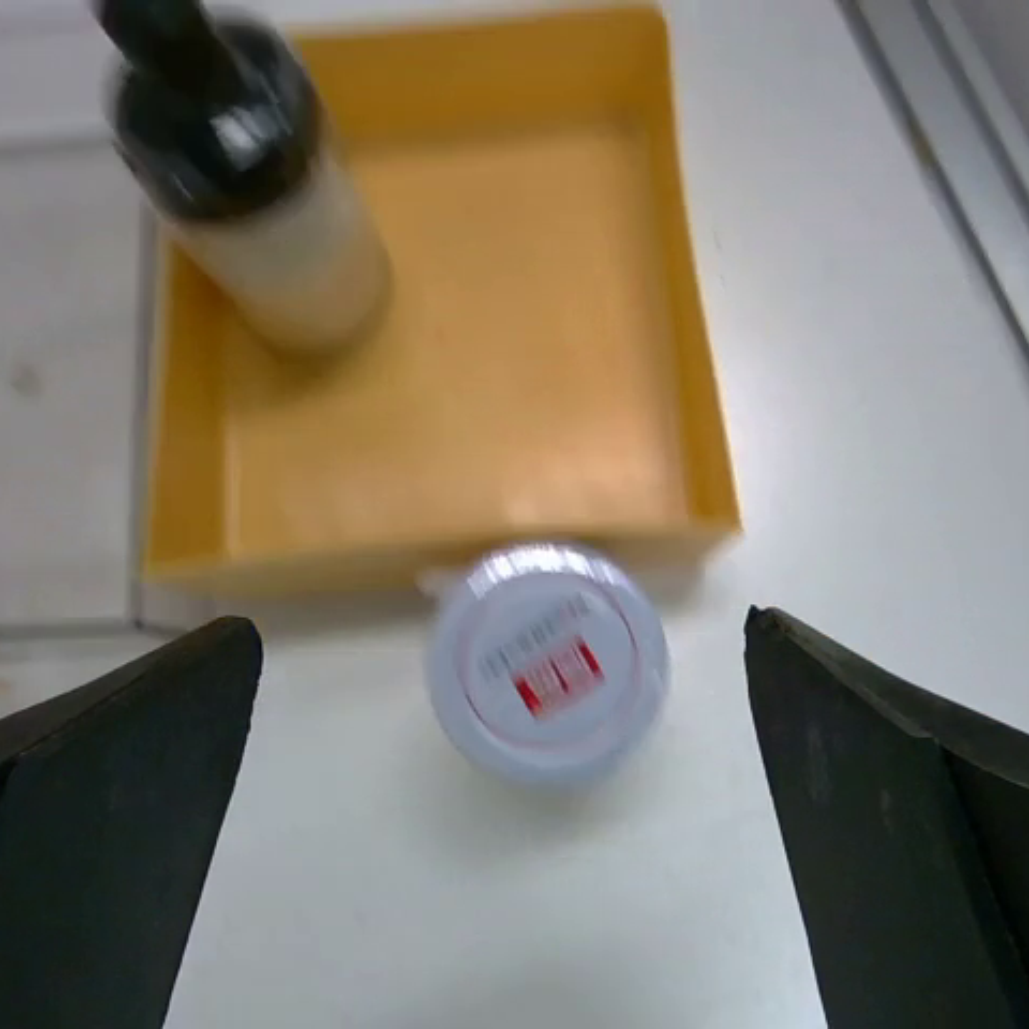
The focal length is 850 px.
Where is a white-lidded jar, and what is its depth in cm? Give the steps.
Location: (547, 665)
Edge pixels: (427, 664), (667, 664)
Span in the image = 667 - 427 = 240 px
Real span ~ 6.0 cm
Depth = focal length * real span / span in the image = 850 * 6.0 / 240 = 21.2 cm
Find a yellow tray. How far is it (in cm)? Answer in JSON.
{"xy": [528, 397], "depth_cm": 32.8}
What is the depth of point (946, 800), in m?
0.078
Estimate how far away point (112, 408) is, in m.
0.333
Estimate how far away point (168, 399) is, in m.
0.279
